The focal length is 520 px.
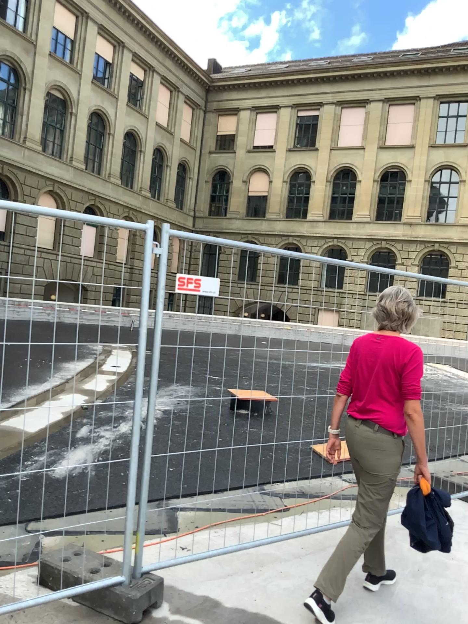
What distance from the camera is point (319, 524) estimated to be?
3791 mm

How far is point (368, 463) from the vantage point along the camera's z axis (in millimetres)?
2734

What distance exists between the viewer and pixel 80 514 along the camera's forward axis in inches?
139

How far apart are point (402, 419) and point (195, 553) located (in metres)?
1.52

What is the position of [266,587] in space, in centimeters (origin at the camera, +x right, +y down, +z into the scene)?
(17, 158, 293)

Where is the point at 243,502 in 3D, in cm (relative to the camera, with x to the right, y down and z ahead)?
(7, 155, 416)

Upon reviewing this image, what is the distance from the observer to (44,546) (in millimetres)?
2896

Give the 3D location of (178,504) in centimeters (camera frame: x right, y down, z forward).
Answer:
(-43, 148, 393)

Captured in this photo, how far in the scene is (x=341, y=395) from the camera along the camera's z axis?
9.96ft

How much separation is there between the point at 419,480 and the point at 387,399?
0.44 metres

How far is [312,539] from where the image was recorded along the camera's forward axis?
11.5 ft

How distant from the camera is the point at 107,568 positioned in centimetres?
276

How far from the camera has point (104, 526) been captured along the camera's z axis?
347 centimetres

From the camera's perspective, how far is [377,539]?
284 cm
